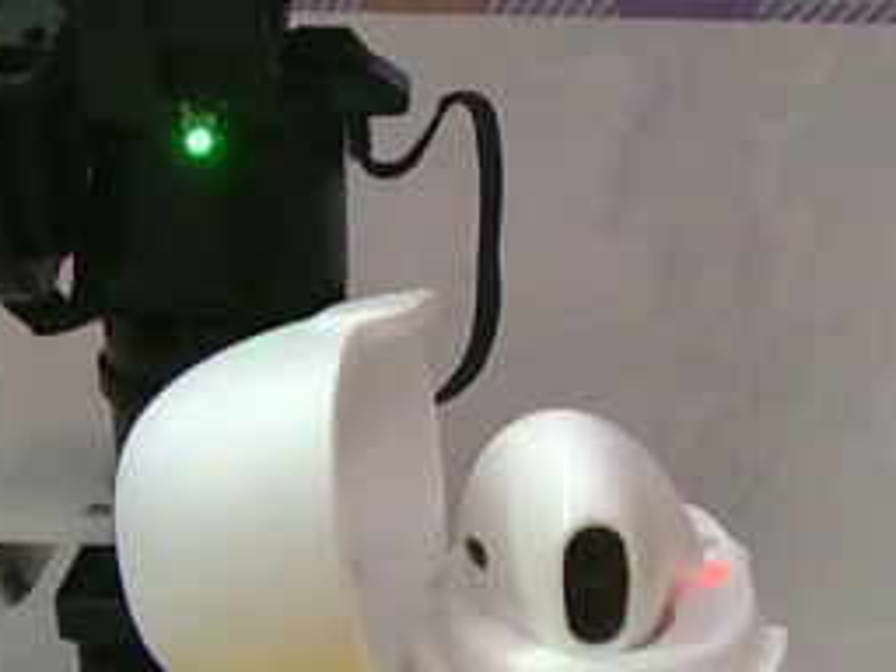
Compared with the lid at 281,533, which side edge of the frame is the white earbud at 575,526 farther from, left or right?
left
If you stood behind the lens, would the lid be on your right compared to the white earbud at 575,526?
no
